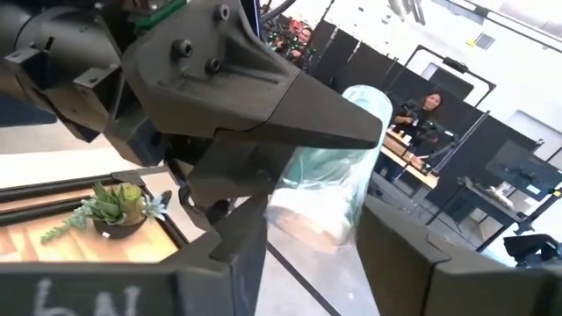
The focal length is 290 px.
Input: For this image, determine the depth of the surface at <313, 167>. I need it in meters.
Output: 0.10 m
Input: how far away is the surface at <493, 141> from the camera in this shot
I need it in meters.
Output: 3.04 m
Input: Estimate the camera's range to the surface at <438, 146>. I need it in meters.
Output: 2.56 m
